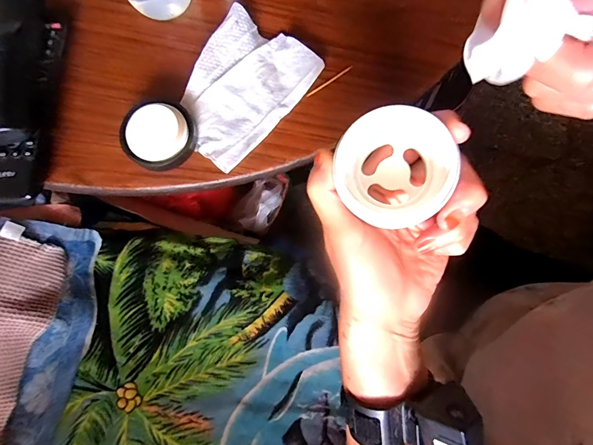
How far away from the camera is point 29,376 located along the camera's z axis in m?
0.474

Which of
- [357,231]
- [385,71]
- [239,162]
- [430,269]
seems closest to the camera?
[357,231]

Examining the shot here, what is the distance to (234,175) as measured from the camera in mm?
319

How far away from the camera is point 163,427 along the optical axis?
20.10 inches

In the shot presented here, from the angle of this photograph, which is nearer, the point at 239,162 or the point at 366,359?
the point at 366,359

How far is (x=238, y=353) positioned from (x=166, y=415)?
13.5 cm

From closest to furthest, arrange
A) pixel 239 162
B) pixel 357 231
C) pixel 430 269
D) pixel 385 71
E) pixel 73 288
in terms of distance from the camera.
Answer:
pixel 357 231
pixel 430 269
pixel 239 162
pixel 385 71
pixel 73 288

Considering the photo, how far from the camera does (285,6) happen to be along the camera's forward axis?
0.363 m

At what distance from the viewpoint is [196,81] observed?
0.329 metres

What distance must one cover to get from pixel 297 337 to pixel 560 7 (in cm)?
51.2

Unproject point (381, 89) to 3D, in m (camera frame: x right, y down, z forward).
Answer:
(0.084, -0.131, 0.339)

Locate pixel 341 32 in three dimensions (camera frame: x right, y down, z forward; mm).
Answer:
(46, -198, 359)

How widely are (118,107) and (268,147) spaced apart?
0.490 ft

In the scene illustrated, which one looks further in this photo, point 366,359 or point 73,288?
point 73,288

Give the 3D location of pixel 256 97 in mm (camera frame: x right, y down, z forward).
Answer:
(-39, -121, 333)

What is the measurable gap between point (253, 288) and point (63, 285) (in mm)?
276

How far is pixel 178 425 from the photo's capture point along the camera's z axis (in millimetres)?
514

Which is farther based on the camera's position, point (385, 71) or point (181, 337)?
point (181, 337)

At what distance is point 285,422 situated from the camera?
0.521 meters

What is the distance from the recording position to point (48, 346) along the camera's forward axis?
48.4 cm

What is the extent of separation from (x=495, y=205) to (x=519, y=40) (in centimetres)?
117.0

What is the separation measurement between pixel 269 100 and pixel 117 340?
0.443 meters

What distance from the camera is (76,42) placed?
0.343 m
